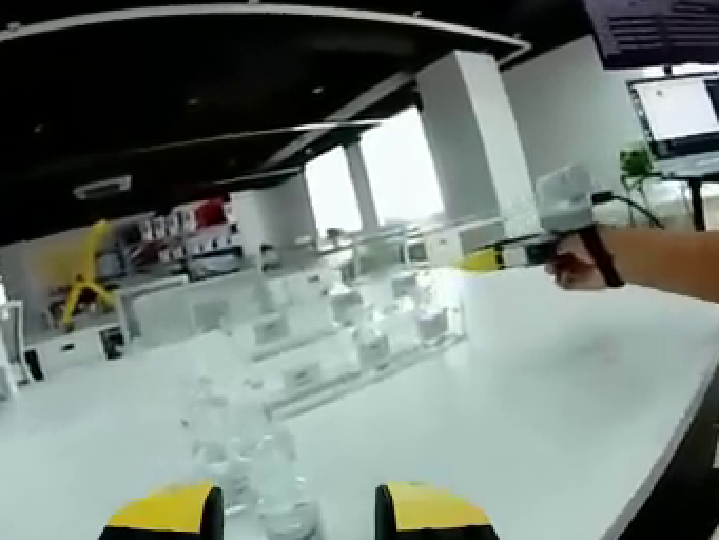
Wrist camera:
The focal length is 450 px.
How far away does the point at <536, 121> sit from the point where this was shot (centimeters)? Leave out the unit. 528.9
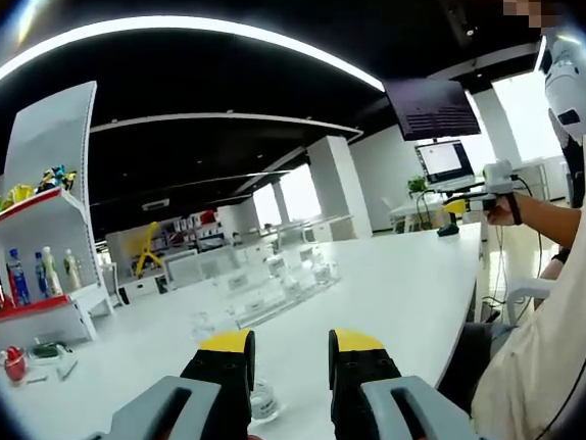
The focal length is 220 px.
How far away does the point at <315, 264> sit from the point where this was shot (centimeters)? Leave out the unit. 62.0
